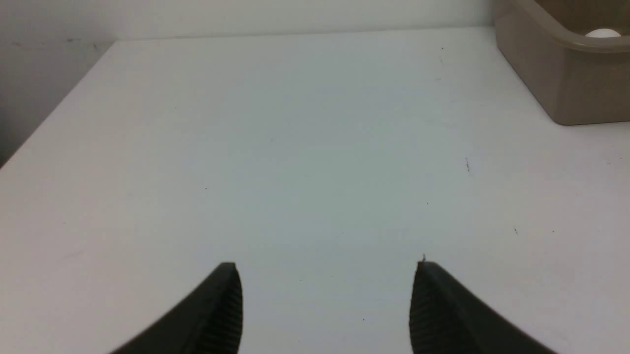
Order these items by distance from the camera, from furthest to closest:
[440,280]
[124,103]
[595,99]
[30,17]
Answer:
[30,17] > [124,103] > [595,99] > [440,280]

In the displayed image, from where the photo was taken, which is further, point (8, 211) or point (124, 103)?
point (124, 103)

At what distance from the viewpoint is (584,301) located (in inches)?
10.07

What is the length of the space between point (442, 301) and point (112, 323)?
224 millimetres

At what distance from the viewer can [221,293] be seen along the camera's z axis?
0.10 metres

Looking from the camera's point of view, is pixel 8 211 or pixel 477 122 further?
pixel 477 122

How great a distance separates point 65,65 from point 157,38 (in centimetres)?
13.5

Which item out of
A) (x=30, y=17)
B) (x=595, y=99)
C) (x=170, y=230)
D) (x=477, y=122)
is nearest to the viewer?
(x=170, y=230)

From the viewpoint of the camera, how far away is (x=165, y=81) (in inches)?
18.69

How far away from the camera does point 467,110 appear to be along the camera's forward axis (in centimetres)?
40.8

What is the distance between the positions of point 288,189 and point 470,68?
10.11 inches

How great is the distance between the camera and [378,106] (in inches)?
16.53

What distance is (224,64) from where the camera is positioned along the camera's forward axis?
498 mm

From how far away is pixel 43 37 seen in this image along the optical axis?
560 millimetres

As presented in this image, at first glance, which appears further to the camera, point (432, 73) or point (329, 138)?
point (432, 73)

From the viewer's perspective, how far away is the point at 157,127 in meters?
0.41

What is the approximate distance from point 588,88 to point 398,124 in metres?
0.15

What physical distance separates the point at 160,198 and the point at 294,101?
16.4 cm

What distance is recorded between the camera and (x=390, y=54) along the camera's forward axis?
0.50 metres

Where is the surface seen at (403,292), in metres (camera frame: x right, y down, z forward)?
(0.051, 0.065, 0.265)

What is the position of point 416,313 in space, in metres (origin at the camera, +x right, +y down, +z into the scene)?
(0.025, 0.033, 0.113)

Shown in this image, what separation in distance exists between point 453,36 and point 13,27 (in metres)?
0.54

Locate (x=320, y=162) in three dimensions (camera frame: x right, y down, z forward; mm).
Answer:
(2, -16, 361)
